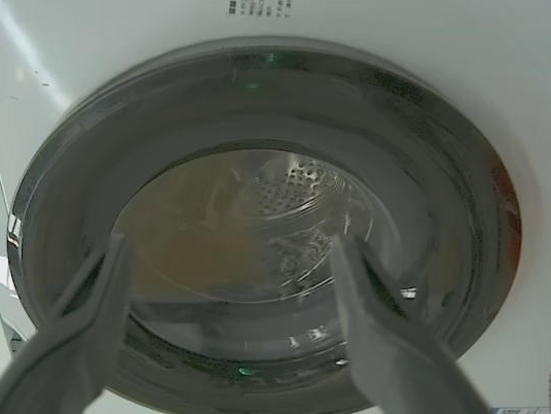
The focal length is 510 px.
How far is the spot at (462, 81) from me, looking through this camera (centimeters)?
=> 43.3 centimeters
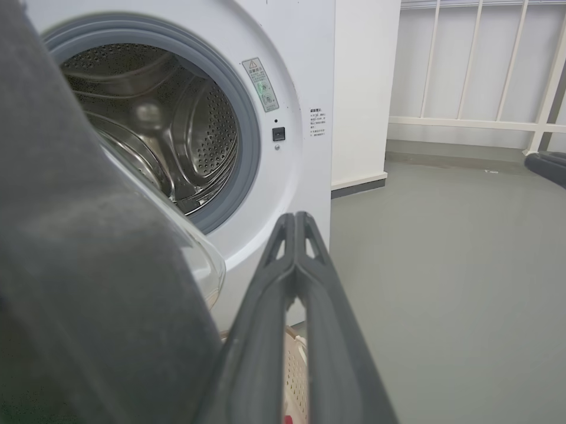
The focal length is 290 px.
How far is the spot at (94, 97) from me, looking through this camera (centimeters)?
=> 69.6 centimeters
